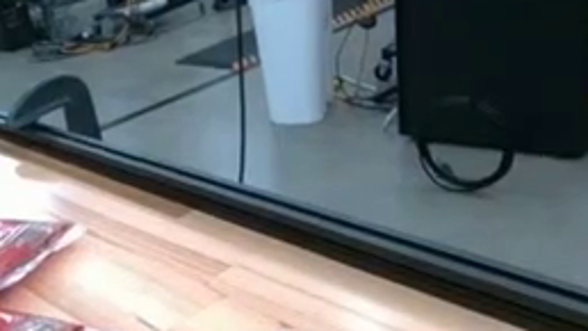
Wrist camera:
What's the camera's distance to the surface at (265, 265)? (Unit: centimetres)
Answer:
Around 44.7 cm
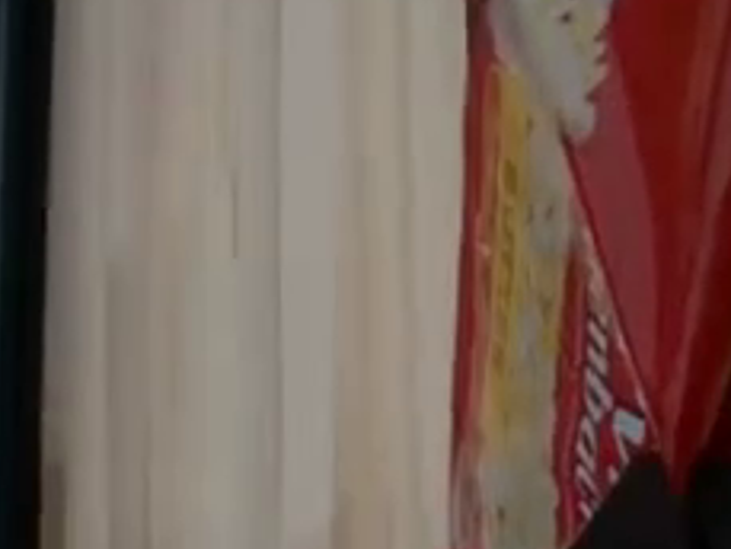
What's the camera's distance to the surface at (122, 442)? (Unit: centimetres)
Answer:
Around 38.1 cm
